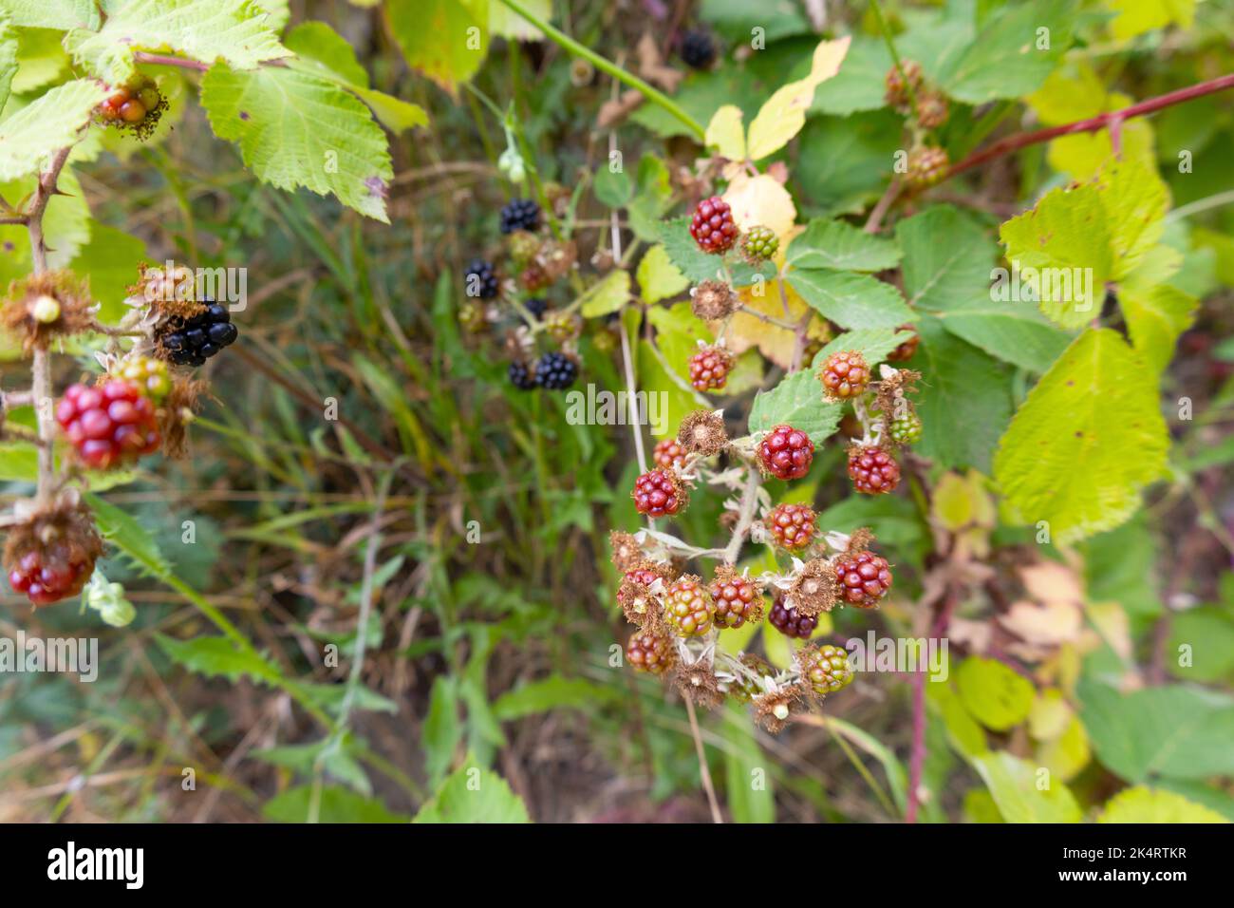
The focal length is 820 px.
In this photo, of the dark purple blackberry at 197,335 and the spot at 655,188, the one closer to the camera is the dark purple blackberry at 197,335.
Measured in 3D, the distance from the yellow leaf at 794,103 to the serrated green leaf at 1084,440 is 11.8 cm.
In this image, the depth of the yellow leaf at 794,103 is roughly 21.6 cm.
